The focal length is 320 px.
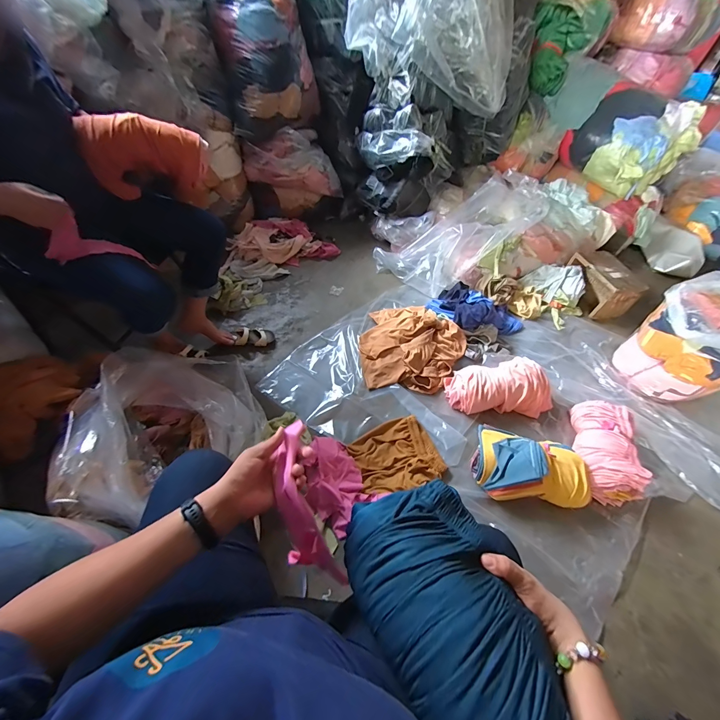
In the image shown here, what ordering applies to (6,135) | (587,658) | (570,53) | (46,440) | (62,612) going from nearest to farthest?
(62,612) → (587,658) → (6,135) → (46,440) → (570,53)

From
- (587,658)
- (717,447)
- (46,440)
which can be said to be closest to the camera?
(587,658)

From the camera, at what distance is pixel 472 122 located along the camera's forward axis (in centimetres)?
178.4

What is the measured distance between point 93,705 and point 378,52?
7.226ft

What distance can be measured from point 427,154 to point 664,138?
119.9 centimetres

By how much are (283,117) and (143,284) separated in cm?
107.8

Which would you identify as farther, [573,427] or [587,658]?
[573,427]

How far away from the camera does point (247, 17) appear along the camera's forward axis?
149.8 centimetres

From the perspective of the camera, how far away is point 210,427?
0.921m

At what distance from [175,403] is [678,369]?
1790 mm

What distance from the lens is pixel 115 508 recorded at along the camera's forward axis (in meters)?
0.765

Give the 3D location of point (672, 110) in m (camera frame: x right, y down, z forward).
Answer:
(1.558, -1.244, 1.608)

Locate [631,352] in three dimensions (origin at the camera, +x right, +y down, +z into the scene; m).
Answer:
(1.121, -0.031, 1.332)

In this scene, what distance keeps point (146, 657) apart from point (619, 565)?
1200 millimetres

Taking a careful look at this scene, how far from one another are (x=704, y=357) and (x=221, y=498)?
1.563 m

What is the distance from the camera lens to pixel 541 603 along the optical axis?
0.371 meters

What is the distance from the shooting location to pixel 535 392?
1.170m

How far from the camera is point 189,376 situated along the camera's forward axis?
3.405 ft

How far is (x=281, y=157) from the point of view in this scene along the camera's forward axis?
1.680 metres

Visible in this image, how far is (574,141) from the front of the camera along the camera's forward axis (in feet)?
5.818

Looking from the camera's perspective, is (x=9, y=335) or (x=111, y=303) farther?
(x=111, y=303)

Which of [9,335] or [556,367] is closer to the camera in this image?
[9,335]

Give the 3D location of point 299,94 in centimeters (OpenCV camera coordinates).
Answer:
(-30.2, -132.0, 160.1)
